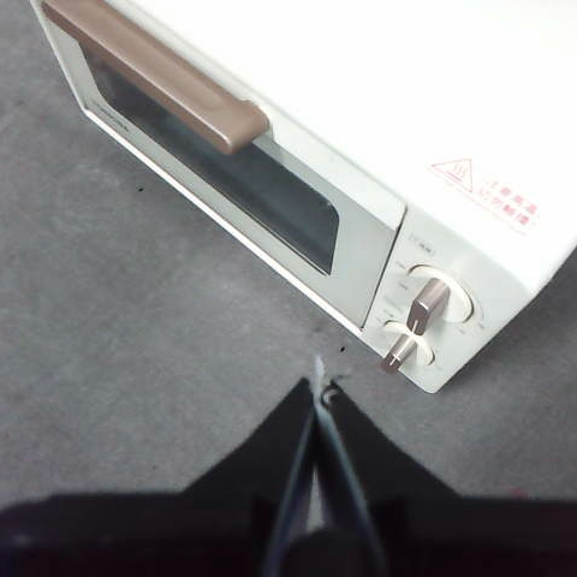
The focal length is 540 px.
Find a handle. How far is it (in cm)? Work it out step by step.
Location: (227, 120)
Endpoints: (138, 87), (167, 48)
Size in pixels = √((167 − 138)² + (87 − 48)²) = 49 px
True size ≈ 2.4 cm
Distance from the camera = focal length × true size ÷ size in pixels = 540 × 2.4 ÷ 49 = 26.4 cm
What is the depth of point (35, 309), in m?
0.409
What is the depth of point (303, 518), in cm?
10.7
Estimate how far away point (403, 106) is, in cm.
24.8
